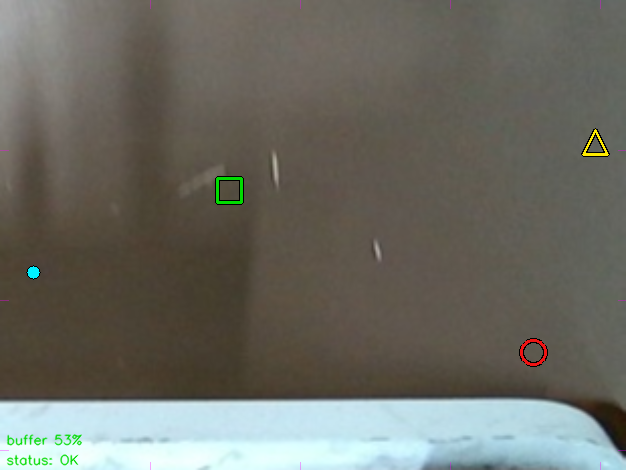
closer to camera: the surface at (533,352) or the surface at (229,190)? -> surface at (229,190)
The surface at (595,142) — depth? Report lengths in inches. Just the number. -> 12.0
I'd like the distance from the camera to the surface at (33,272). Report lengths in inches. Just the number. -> 11.5
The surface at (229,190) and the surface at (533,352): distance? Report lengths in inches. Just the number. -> 5.2
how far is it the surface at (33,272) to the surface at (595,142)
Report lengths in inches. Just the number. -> 7.6
